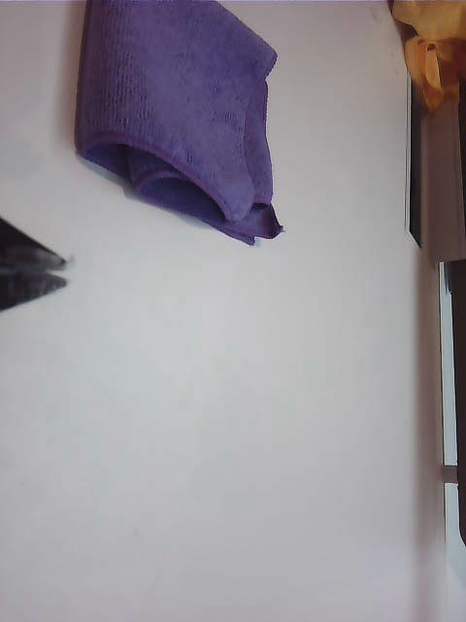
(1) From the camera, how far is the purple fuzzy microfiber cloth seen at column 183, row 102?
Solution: 27.6 cm
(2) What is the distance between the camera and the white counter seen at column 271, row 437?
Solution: 32.4 cm
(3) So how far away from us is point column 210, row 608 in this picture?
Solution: 25.6 cm
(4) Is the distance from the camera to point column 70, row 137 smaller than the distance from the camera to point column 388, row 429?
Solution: yes
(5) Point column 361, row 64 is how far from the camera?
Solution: 60.7 cm
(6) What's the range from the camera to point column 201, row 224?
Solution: 30.0 cm
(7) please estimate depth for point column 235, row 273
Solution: 32.0 cm
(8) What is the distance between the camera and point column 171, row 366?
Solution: 26.0 cm
